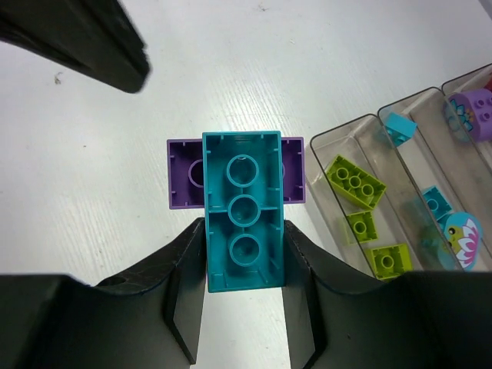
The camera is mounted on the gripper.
**Question:** Suppose the purple brick seen at (185, 163) was accidentally set down in the lime green brick seen at (352, 182)'s spot. To return it, should it go right or left in this view? Answer in JSON.
**Answer:** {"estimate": "left"}

**Question:** If an object at the centre and the lime green brick seen at (352, 182) were listed from left to right, would the lime green brick seen at (352, 182) be listed after or before the centre object? Answer in JSON.
**Answer:** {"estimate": "after"}

**Question:** Is the sign of range_to(the lime green brick seen at (352, 182)) minus range_to(the purple brick seen at (185, 163)) negative or positive? Answer in JSON.
**Answer:** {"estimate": "positive"}

**Question:** Compared with the purple brick seen at (185, 163), does the lime green brick seen at (352, 182) need the focus ring turned more toward minimum focus? Answer in JSON.
**Answer:** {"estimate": "no"}

